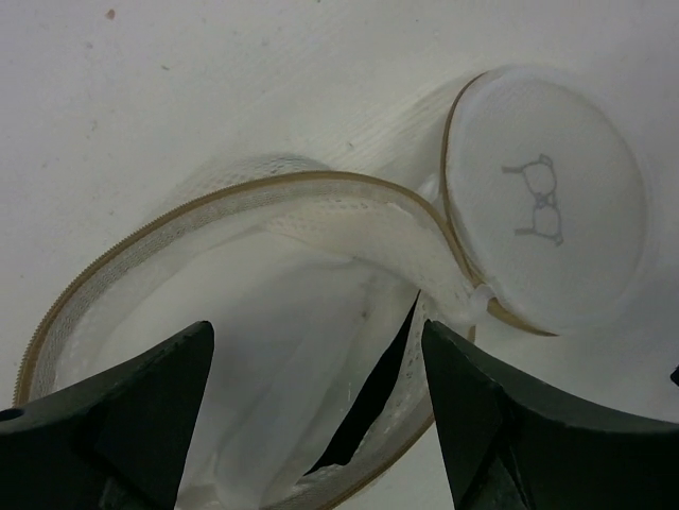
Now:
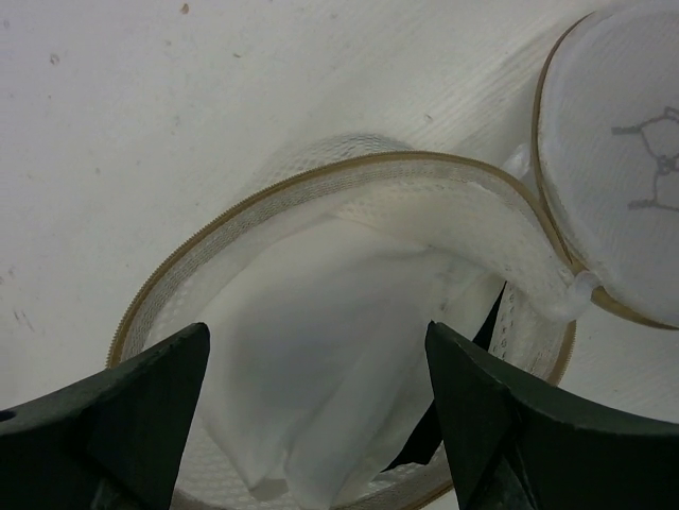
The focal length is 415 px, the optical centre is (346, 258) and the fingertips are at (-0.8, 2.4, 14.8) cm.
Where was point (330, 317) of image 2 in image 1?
[260, 323]
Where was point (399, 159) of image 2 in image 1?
[329, 178]
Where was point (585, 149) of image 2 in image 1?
[482, 182]
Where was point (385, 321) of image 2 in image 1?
[313, 327]
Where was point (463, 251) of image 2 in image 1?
[384, 262]
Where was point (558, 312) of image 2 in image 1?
[462, 318]
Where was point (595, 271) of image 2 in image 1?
[490, 284]
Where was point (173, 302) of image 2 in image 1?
[96, 307]
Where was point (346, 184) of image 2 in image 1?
[280, 197]
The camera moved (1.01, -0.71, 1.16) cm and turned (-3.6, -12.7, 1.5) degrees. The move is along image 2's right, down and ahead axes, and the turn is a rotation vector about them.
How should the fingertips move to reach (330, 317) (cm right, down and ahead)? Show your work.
In image 1: (260, 323)
Lens distortion: small
Corrected for the turn = (260, 323) rotated by (3.6, 12.7, -1.5) degrees = (355, 296)
Parallax in x = 355 − 330 = 25 px
Pixels from centre = 355 − 346 = 9 px
Depth = (focal length × move right − pixels from centre × move ahead) / parallax = (415 × 1.01 − 9 × 1.16) / 25 = (419.15 − 10.44) / 25 = 408.71 / 25 = 16.3 cm
Right of the camera = (x − centre x) × depth / focal length = (330 − 346) × 16.3 / 415 = -0.6 cm
Down from the camera = (y − centre y) × depth / focal length = (317 − 258) × 16.3 / 415 = 2.3 cm
Offset = (right, down, depth) − fingertips = (-0.6, 2.3, 16.3) − (-0.8, 2.4, 14.8) = (0.2, -0.1, 1.5) cm
Between the fingers? maybe
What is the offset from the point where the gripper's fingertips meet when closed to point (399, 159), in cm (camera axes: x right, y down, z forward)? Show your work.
In image 1: (329, 178)
Lens distortion: small
Corrected for the turn = (329, 178) rotated by (3.6, 12.7, -1.5) degrees = (420, 148)
Parallax in x = 420 − 399 = 21 px
Pixels from centre = 420 − 346 = 74 px
Depth = (focal length × move right − pixels from centre × move ahead) / parallax = (415 × 1.01 − 74 × 1.16) / 21 = (419.15 − 85.84) / 21 = 333.31 / 21 = 15.9 cm
Right of the camera = (x − centre x) × depth / focal length = (399 − 346) × 15.9 / 415 = 2.0 cm
Down from the camera = (y − centre y) × depth / focal length = (159 − 258) × 15.9 / 415 = -3.8 cm
Offset = (right, down, depth) − fingertips = (2.0, -3.8, 15.9) − (-0.8, 2.4, 14.8) = (2.8, -6.2, 1.1) cm
Between the fingers? no
